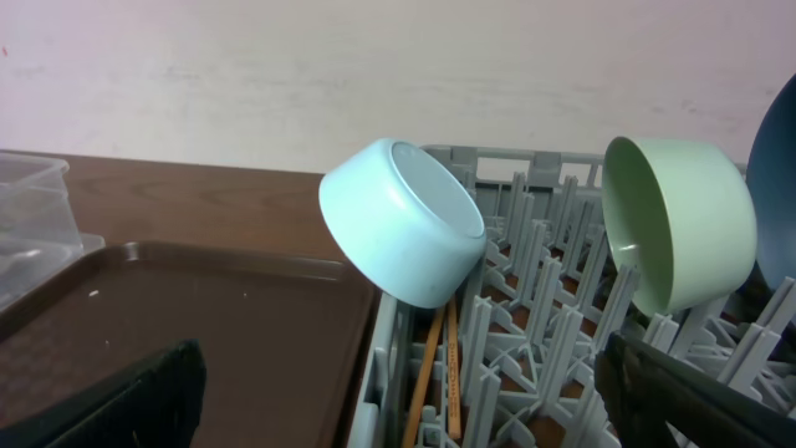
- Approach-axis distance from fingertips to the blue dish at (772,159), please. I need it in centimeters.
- approx. 21.8 centimeters
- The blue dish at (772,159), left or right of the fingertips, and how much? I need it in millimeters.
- 278 millimeters right
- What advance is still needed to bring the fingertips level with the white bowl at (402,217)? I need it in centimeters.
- approx. 12.5 centimeters
